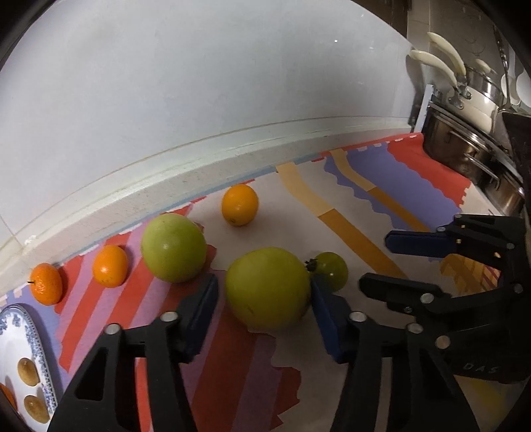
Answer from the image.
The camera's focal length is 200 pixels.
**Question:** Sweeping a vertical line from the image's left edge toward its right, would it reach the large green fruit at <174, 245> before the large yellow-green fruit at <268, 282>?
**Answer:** Yes

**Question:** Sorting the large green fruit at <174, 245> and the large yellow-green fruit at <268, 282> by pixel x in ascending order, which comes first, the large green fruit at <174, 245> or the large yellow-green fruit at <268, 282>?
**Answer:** The large green fruit

